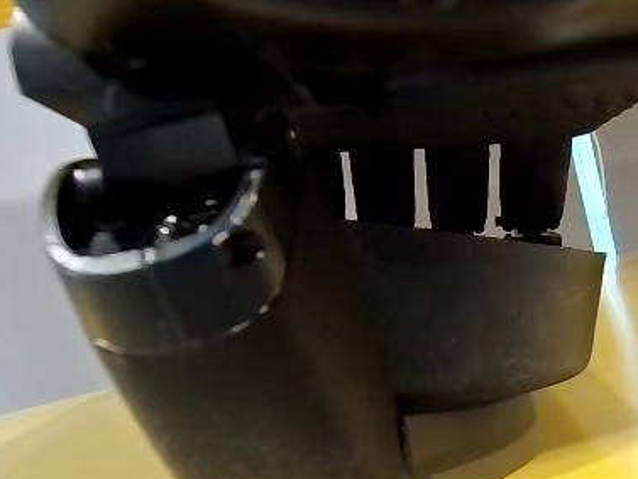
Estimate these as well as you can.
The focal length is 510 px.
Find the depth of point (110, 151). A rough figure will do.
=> roughly 6cm
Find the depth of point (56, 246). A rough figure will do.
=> roughly 5cm
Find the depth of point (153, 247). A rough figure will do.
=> roughly 5cm
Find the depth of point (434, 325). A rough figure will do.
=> roughly 9cm
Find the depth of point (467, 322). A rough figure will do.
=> roughly 9cm
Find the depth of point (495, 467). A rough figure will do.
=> roughly 11cm
